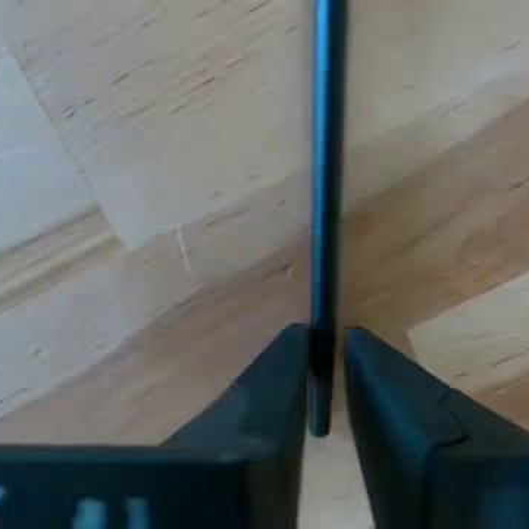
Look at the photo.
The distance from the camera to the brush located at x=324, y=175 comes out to 9.4 centimeters.
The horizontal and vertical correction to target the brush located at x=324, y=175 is 0.3 centimeters left and 4.0 centimeters up.
